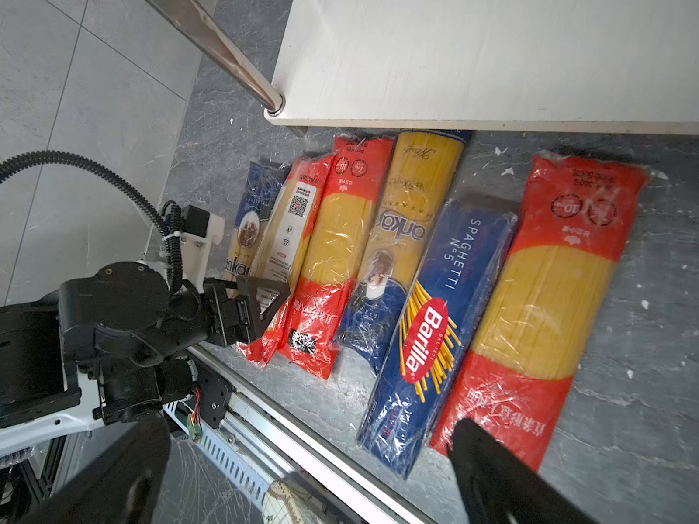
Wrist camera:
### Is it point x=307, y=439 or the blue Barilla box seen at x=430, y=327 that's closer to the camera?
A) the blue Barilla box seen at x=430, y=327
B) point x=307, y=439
A

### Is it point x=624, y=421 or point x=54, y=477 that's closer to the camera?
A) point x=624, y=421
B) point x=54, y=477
A

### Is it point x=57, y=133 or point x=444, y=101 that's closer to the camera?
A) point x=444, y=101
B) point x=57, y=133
A

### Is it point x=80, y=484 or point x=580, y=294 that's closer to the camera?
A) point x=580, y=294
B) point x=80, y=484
B

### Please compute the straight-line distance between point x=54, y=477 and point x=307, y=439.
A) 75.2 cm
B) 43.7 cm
A

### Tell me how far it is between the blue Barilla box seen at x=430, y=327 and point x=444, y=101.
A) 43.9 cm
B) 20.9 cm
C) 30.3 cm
B

